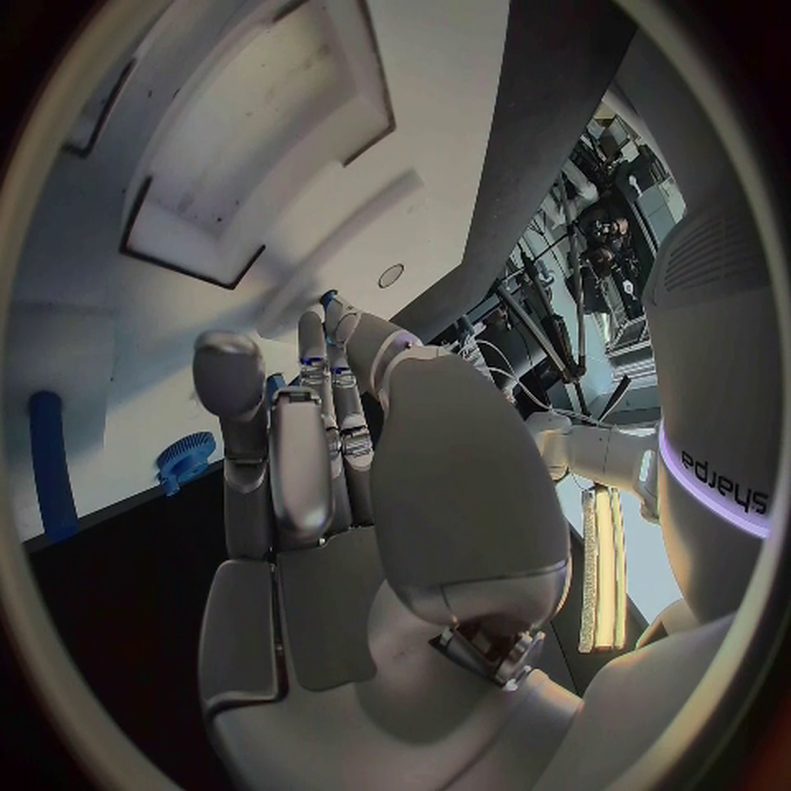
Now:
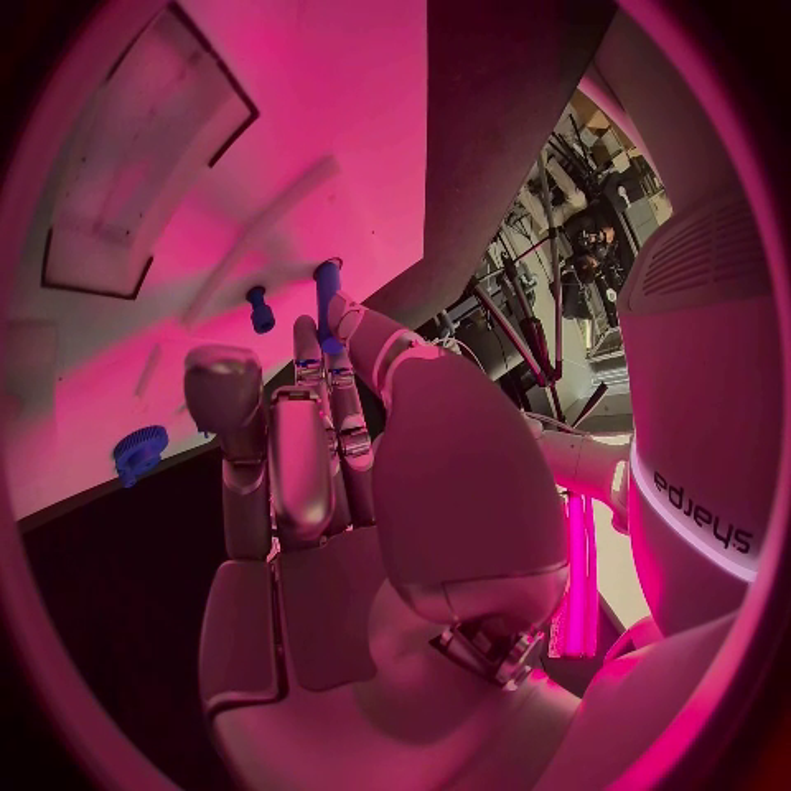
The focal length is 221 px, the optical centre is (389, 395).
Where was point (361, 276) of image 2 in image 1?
[413, 280]
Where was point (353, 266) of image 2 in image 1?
[410, 271]
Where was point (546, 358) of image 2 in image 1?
[569, 354]
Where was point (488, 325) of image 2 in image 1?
[507, 325]
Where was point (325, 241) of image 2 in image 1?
[393, 248]
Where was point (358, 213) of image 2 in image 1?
[422, 223]
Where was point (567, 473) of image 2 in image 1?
[596, 466]
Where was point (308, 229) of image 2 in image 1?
[384, 237]
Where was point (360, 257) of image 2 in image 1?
[415, 264]
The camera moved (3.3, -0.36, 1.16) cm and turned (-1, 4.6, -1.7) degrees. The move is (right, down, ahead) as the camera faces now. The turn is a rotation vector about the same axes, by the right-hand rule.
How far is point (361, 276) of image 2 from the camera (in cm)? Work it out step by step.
Same point in image 1: (413, 280)
Lens distortion: too large to triangulate
Depth ≈ 18.4 cm
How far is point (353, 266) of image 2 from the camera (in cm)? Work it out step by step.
Same point in image 1: (410, 271)
Lens distortion: too large to triangulate
Depth ≈ 16.2 cm
